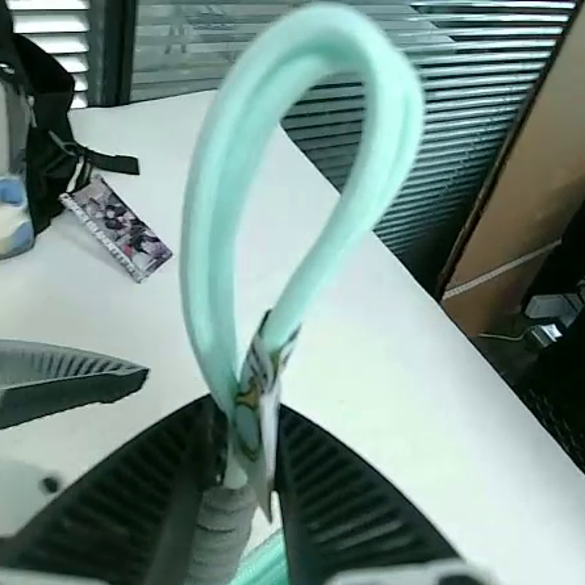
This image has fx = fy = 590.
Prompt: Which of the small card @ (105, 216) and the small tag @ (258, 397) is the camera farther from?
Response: the small card

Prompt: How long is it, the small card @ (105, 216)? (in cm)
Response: 9.4 cm

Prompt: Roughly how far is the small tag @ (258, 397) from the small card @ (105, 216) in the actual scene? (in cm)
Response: 43.9 cm

